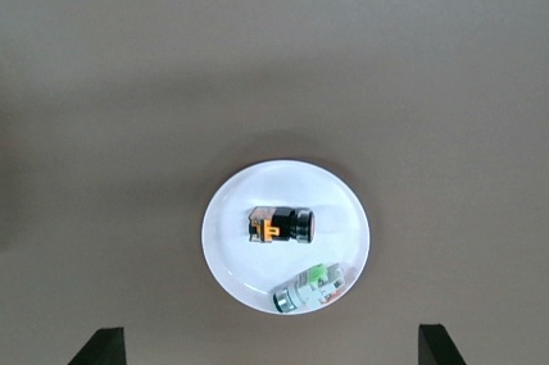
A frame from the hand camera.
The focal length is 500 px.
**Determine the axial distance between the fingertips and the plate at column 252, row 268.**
around 0.392 m

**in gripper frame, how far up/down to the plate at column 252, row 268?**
0.116 m down

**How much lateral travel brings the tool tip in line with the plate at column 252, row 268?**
0.045 m left

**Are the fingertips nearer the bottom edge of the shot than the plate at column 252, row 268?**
yes

